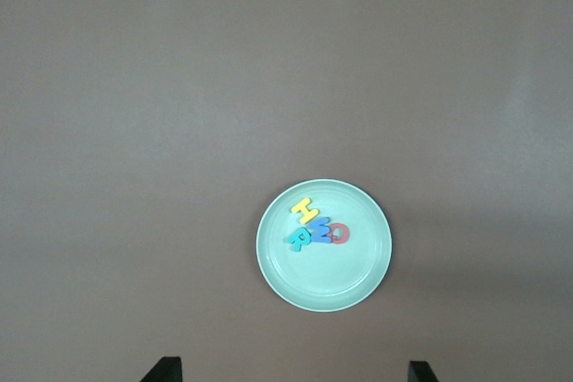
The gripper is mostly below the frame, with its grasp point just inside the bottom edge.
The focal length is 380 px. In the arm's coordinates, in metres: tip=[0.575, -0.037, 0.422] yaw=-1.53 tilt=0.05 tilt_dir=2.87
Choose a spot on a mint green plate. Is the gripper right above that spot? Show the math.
Mint green plate: at (324, 277)
Spot straight below the gripper: (317, 238)
Offset right in the picture ≈ 0.009 m
Offset up in the picture ≈ -0.061 m
Picture right, in the arm's axes = (cos(yaw), sin(yaw)) = (cos(-1.53), sin(-1.53)) = (0.041, -0.999)
Picture up, in the arm's axes = (-sin(yaw), cos(yaw)) = (0.999, 0.041)
Move = offset right · picture right + offset up · picture up = 0.009 · (0.041, -0.999) + (-0.061) · (0.999, 0.041) = (-0.061, -0.011) m
Goal = tip + move = (0.575, -0.037) + (-0.061, -0.011) = (0.514, -0.048) m
Distance to move = √((-0.061)² + (-0.011)²) = 0.062 m
Lined up (within 0.02 m)? 0.062 ≥ 0.02, so no
